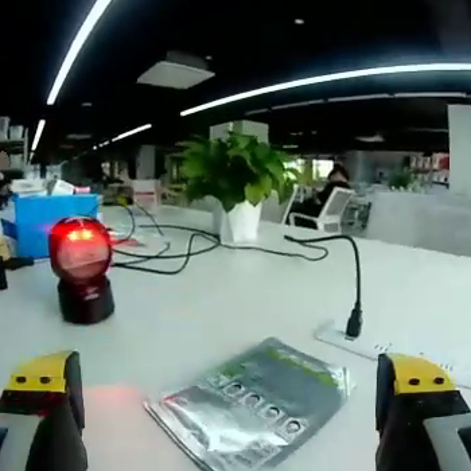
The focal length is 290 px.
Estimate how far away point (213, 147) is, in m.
0.745
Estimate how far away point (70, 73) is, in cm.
346.5
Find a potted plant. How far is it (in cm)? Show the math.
Position in the image: (237, 168)
Endpoints: (186, 194), (295, 181)
Size in pixels = sqrt((295 - 186)^2 + (194 - 181)^2) = 110 px
Physical size: about 30.4 cm
Distance from the camera = focal length * physical size / size in pixels = 290 * 30.4 / 110 = 80.1 cm
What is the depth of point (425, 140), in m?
4.533
